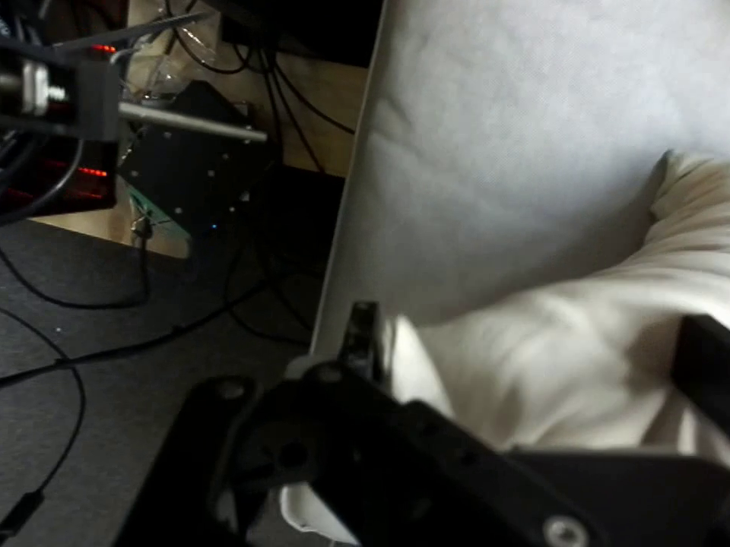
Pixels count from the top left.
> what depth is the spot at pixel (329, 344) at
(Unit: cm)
47.7 centimeters
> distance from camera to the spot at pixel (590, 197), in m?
0.391 meters
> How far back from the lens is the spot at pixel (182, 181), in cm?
70.7 centimeters
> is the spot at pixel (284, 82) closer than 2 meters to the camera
yes
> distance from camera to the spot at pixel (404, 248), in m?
0.424 meters
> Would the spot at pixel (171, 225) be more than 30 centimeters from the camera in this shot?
yes
